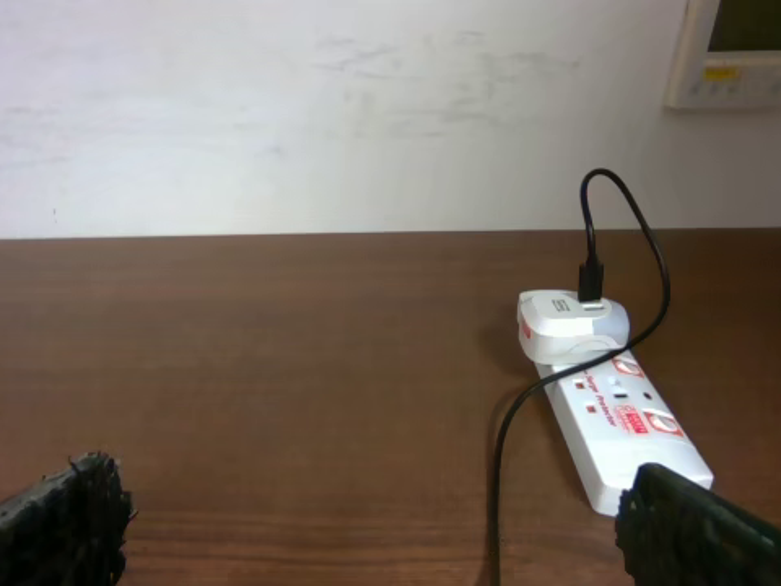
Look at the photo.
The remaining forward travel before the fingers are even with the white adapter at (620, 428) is 17.4 centimeters.
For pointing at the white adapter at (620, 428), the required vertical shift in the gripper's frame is down.
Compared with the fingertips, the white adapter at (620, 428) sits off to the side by 13.9 centimeters right.
